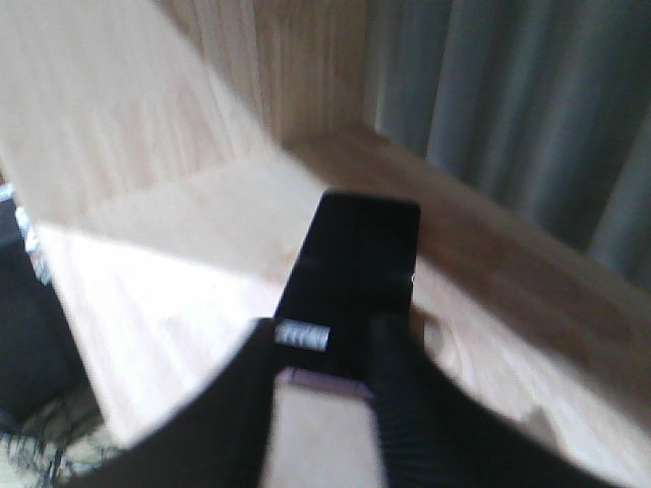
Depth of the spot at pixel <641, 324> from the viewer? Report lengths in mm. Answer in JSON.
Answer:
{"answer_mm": 291}
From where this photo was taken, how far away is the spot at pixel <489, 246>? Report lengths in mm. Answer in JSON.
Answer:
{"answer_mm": 349}
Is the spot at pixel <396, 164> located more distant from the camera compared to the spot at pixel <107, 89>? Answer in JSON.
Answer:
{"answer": true}
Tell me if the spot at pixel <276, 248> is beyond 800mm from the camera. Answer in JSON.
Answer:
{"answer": false}
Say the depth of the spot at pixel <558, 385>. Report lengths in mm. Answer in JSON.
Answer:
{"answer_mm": 259}
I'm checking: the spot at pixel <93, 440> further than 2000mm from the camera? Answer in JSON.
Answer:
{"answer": false}
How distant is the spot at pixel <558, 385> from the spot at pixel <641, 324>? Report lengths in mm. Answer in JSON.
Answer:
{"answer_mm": 74}
